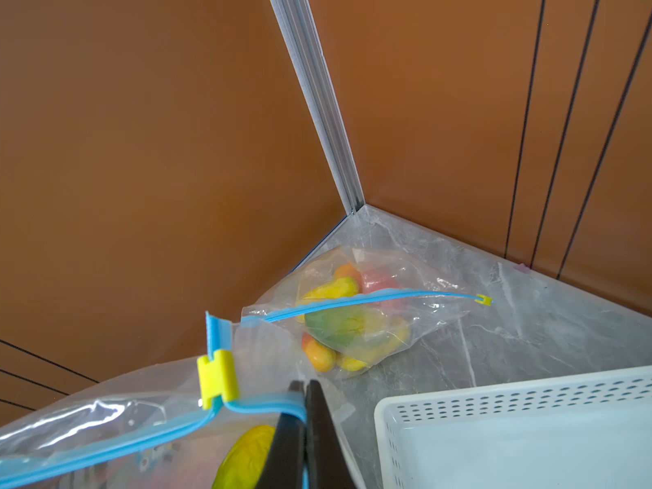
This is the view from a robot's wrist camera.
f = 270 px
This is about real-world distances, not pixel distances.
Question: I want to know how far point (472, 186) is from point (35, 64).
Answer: about 24.4 inches

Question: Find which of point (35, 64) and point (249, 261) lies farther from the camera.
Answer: point (249, 261)

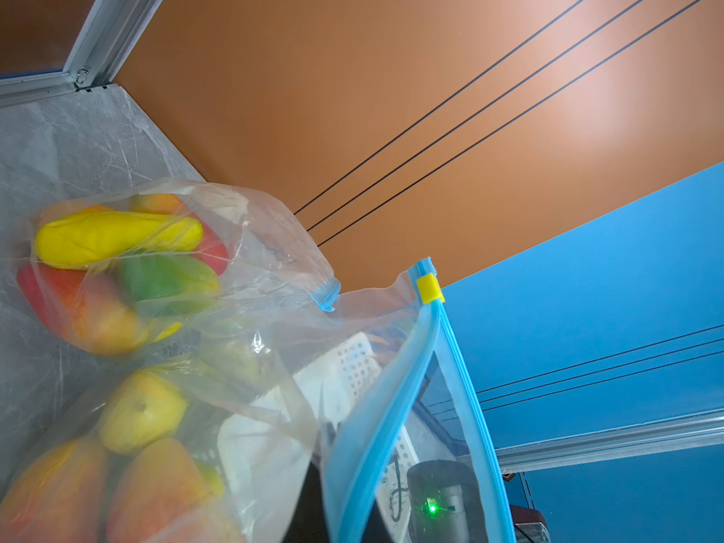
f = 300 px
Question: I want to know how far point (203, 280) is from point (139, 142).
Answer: about 11.6 inches

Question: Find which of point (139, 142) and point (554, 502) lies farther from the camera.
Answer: point (554, 502)

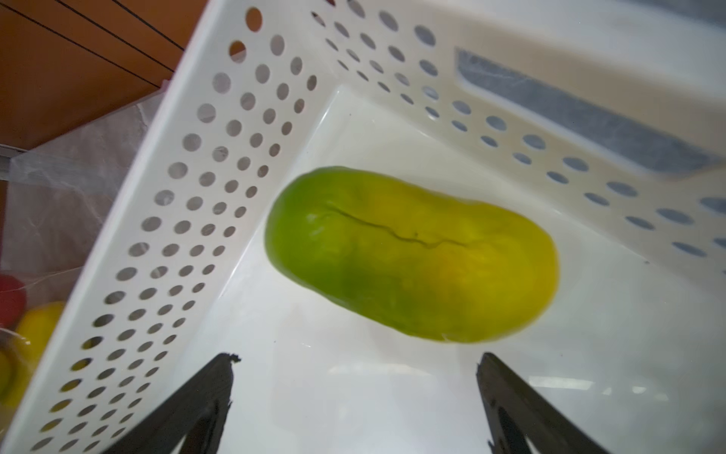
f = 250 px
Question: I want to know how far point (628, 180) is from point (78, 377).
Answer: about 10.7 inches

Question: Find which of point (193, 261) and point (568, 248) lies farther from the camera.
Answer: point (193, 261)

